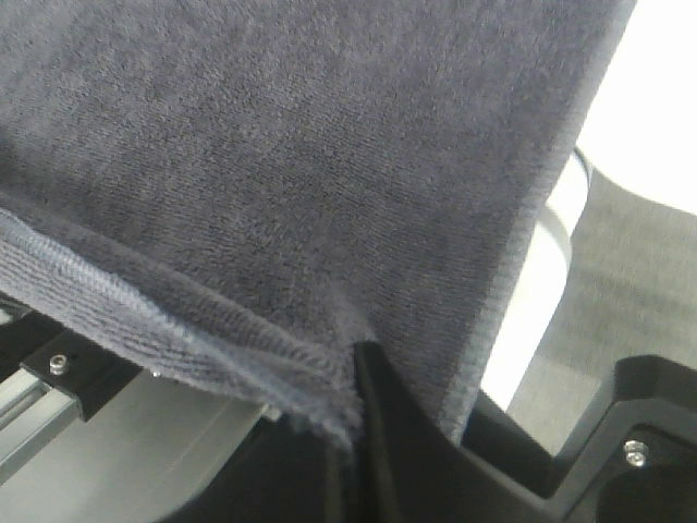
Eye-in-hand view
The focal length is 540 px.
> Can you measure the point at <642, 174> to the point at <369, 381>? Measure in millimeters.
Close to 161 mm.
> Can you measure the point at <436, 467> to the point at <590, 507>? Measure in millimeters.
Close to 182 mm.
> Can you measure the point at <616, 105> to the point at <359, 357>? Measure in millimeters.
Close to 151 mm.
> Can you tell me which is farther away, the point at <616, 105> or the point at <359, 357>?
The farther one is the point at <616, 105>.
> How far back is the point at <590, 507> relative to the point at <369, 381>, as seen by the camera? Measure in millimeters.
The gap is 119 mm.
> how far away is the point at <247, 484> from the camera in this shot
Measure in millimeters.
Somewhere near 67 mm.
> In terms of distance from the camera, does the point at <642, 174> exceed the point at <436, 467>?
yes
